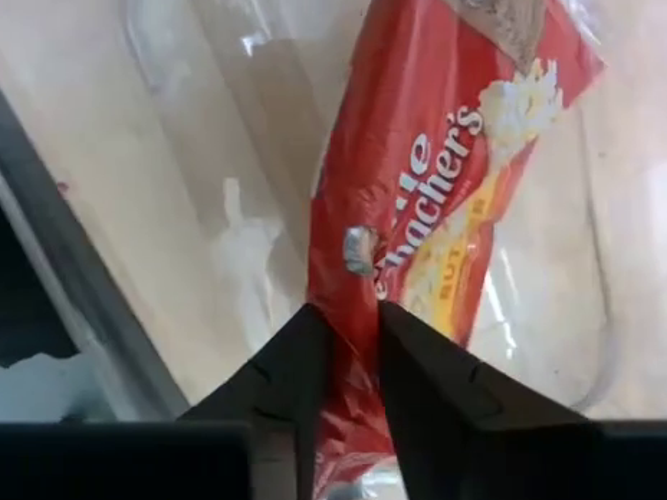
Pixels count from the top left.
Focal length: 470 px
- Report the depth value at the red packet located at 433,209.
A. 6.6 cm
B. 10.4 cm
- B
- I'm trying to tell which is farther from the camera, the spot at pixel 443,141 or the spot at pixel 242,256.
A. the spot at pixel 242,256
B. the spot at pixel 443,141
- A
- Say the depth of the spot at pixel 296,361.
A. 10.5 cm
B. 7.5 cm
C. 5.3 cm
- B
- Determine the distance from the spot at pixel 559,249 to the red packet located at 433,209.
A. 18.0 cm
B. 11.1 cm
- B
